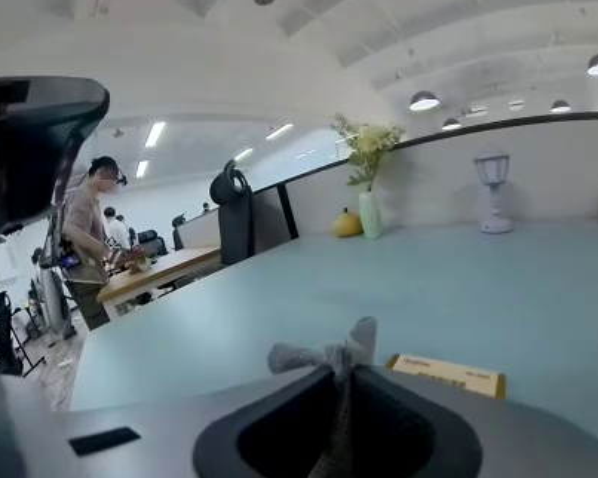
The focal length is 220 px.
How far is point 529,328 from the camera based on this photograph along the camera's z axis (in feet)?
0.393

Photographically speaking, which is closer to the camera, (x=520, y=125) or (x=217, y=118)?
(x=520, y=125)

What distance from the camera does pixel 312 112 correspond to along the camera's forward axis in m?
3.380

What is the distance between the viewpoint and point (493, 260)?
25.3 centimetres

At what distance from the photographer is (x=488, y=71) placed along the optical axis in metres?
3.221

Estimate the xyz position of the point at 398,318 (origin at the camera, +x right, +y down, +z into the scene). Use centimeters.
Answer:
(10.3, 8.5, 21.1)

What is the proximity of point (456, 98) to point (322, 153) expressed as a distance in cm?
372.5

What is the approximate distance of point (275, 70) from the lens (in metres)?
2.892

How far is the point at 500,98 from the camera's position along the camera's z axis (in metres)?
3.552

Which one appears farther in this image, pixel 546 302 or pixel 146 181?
pixel 146 181

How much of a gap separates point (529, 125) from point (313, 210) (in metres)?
0.737

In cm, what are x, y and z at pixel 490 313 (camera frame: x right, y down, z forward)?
(18.3, 7.3, 16.0)

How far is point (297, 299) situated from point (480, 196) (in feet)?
1.672

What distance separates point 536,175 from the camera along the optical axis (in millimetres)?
331

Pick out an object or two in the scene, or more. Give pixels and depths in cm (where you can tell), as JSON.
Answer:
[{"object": "stemmed glass", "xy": [494, 211]}, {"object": "small yellow fruit", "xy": [345, 224], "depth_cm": 66.9}]

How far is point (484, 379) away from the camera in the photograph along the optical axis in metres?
0.088

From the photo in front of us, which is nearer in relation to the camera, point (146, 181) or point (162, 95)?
point (162, 95)

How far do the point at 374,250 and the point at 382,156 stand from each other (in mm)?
248
